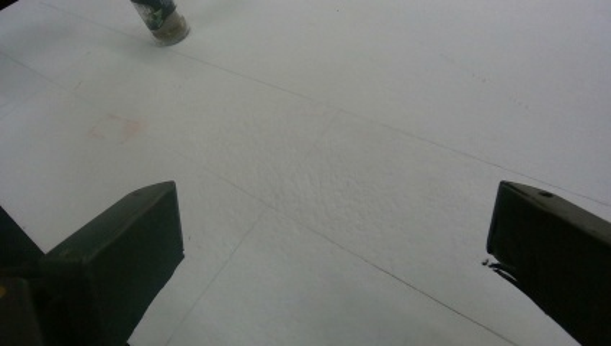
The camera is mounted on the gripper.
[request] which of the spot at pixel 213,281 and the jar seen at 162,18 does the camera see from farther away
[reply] jar seen at 162,18
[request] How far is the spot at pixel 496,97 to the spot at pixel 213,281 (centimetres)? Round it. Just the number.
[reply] 23
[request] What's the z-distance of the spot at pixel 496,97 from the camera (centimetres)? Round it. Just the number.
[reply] 22
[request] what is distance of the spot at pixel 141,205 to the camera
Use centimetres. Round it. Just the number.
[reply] 7
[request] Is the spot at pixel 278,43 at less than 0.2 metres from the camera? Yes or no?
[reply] No
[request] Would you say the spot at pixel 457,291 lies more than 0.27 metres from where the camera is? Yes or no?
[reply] No
